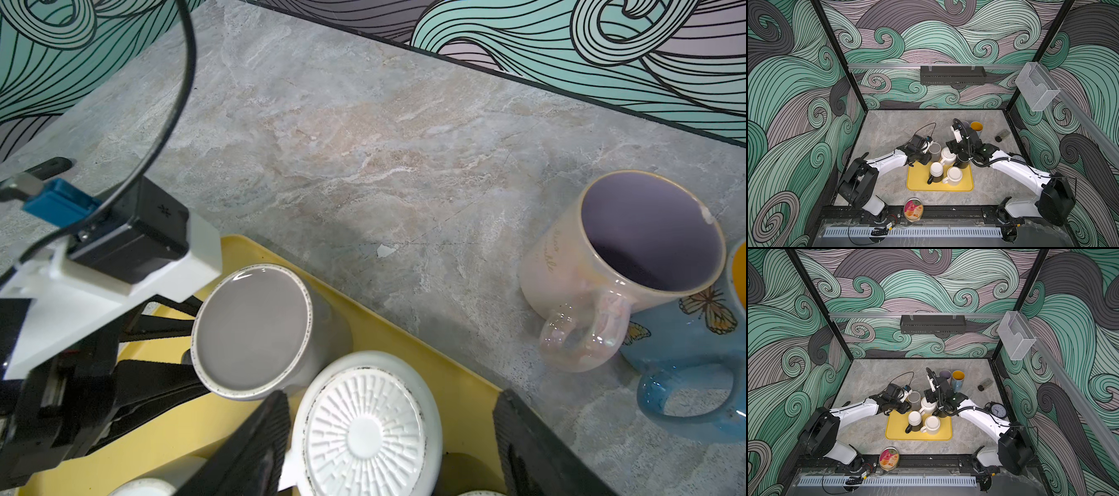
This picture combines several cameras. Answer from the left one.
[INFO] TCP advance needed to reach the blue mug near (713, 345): 2.6 inches
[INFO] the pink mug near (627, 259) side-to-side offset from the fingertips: right by 8.3 inches
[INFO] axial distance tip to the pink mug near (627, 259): 6.0 inches
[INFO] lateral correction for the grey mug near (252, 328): left by 3.2 inches
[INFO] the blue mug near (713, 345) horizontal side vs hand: right
